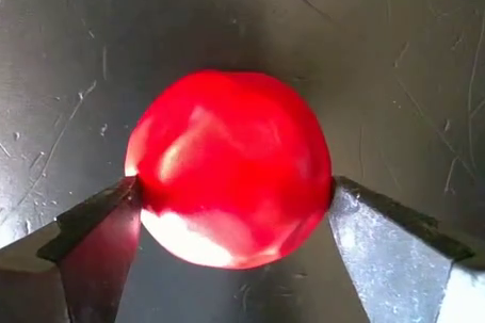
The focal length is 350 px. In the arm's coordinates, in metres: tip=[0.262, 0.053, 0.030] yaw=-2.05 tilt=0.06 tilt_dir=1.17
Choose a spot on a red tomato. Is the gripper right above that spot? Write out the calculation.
Red tomato: at (229, 159)
Spot straight below the gripper: (238, 194)
Error right in the image ~ -0.003 m
Error up in the image ~ 0.017 m
Image right, in the arm's axes = (cos(yaw), sin(yaw)) = (cos(-2.05), sin(-2.05)) = (-0.461, -0.887)
Image up, in the arm's axes = (-sin(yaw), cos(yaw)) = (0.887, -0.461)
Move = error right * image right + error up * image up = -0.003 * (-0.461, -0.887) + 0.017 * (0.887, -0.461) = (0.016, -0.005) m
Goal = tip + move = (0.262, 0.053) + (0.016, -0.005) = (0.278, 0.048) m
Distance to move = sqrt(0.016**2 + (-0.005)**2) = 0.017 m
Lined up (within 0.02 m)? 0.017 < 0.02, so yes
